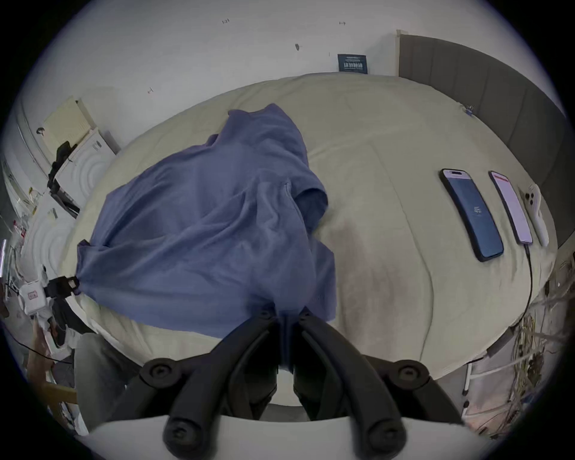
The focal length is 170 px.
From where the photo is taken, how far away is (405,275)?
0.438ft

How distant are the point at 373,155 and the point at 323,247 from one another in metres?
0.168

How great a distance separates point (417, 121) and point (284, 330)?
44.5cm

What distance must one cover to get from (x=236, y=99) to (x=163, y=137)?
319 millimetres

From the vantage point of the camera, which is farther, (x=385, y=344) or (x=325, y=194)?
(x=325, y=194)

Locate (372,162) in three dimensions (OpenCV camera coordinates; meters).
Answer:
(0.119, -0.096, 0.210)

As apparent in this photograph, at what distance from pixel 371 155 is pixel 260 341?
0.258 m

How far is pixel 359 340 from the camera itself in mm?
115

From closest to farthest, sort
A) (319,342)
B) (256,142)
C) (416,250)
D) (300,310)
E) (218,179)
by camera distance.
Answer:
(319,342) < (300,310) < (416,250) < (218,179) < (256,142)

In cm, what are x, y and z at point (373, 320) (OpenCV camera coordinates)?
(7.4, 7.7, 12.1)

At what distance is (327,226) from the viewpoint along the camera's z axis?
175mm

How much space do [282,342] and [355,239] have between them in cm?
11.9

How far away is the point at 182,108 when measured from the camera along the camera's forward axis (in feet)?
2.631

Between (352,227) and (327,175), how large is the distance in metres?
0.082

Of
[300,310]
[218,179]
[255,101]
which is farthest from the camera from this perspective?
[255,101]

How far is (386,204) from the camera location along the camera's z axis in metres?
0.175

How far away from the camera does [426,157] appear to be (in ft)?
0.658

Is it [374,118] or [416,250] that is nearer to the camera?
[416,250]

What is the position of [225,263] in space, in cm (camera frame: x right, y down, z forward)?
(-6.3, 3.3, 16.2)

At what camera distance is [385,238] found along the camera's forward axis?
0.156 meters

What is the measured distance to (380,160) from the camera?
0.209m

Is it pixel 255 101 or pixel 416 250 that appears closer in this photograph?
pixel 416 250

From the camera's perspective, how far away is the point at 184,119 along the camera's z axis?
0.546m
